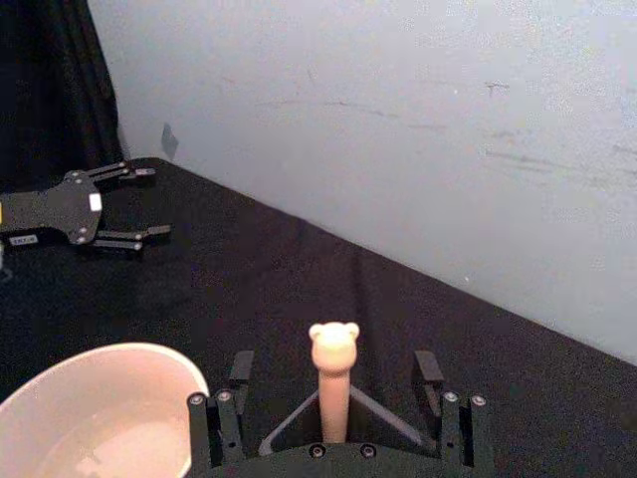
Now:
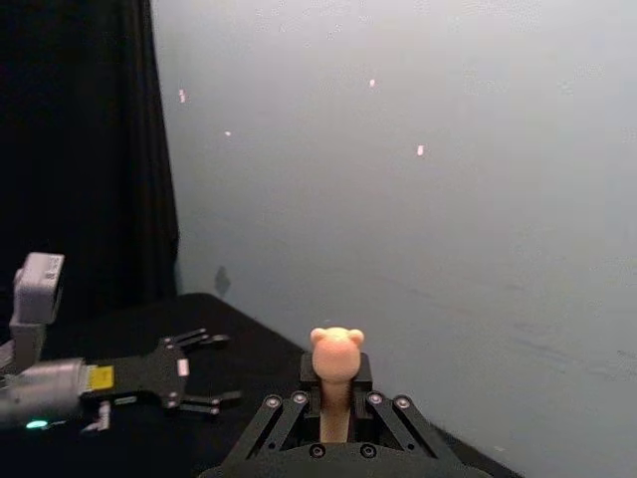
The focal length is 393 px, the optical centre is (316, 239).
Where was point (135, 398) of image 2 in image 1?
[36, 237]
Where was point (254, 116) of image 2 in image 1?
out of view
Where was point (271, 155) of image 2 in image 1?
out of view
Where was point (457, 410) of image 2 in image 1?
[424, 245]
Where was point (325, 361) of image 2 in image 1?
moved
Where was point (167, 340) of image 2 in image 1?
[75, 174]
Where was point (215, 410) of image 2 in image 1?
[138, 246]
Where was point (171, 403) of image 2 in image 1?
[81, 239]
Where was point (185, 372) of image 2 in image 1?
[98, 207]
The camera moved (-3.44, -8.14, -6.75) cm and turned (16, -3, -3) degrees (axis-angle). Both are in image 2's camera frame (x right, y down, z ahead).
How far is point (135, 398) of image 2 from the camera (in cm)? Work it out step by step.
In image 1: (36, 237)
Lens distortion: small
With the camera's turn undone = (36, 237) rotated by (-16, 3, 3) degrees = (55, 333)
Disparity in x = 55 − 135 = -80 px
Pixels from centre = 55 − 316 = -261 px
Depth = (focal length × move right − pixels from centre × move ahead) ÷ disparity = (393 × (-3.44) − (-261) × (-6.75)) ÷ (-80) = (-1351.92 − 1761.75) ÷ (-80) = -3113.67 ÷ (-80) = 38.9 cm
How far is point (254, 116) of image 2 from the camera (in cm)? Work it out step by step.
In image 1: out of view, so can't triangulate
Depth by eye ≈ 71.2 cm
